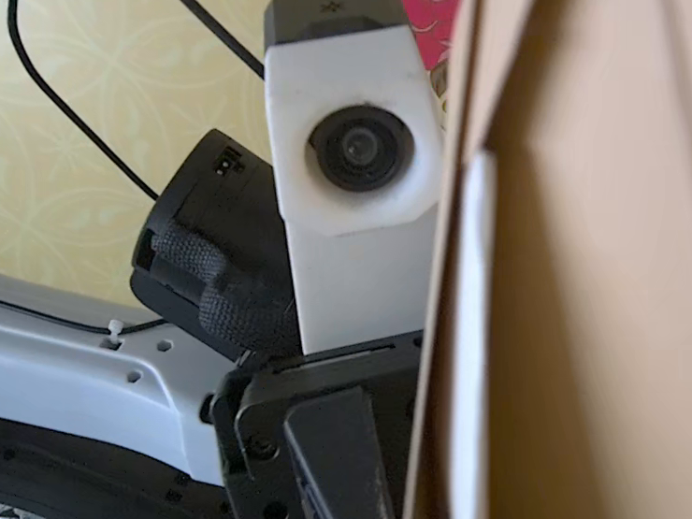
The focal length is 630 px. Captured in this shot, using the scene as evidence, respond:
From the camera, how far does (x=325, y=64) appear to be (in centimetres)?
12.8

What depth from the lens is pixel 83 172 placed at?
65.4 centimetres

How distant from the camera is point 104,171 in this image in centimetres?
65.2

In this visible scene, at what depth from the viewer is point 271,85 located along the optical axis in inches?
5.15

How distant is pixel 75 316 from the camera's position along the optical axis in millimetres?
292

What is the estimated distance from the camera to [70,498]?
1.214 ft

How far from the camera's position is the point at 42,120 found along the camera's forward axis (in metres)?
0.64

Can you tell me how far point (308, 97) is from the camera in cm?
12.6
